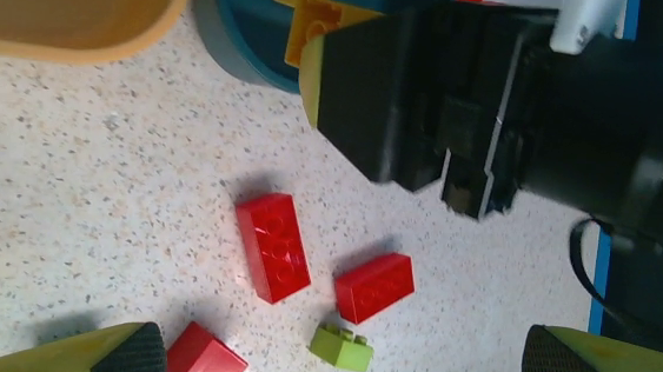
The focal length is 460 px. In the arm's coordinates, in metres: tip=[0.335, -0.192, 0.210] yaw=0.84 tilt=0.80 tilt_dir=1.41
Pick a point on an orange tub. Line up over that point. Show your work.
Orange tub: pixel (32, 6)
Where the gripper would land: (102, 223)
Error right in the picture: about -0.029 m
Error up in the picture: about 0.107 m
Picture right, in the arm's axes = (cos(yaw), sin(yaw)) = (cos(0.84), sin(0.84)) = (0.667, 0.745)
Picture up, in the arm's axes = (-sin(yaw), cos(yaw)) = (-0.745, 0.667)
Move = error right * picture right + error up * picture up = -0.029 * (0.667, 0.745) + 0.107 * (-0.745, 0.667) = (-0.099, 0.050) m
New position = tip + move = (0.335, -0.192) + (-0.099, 0.050) = (0.236, -0.142) m
Distance to move = sqrt((-0.099)^2 + 0.050^2) = 0.111 m
Lined up before moving (within 0.02 m)? 0.111 >= 0.02, so no
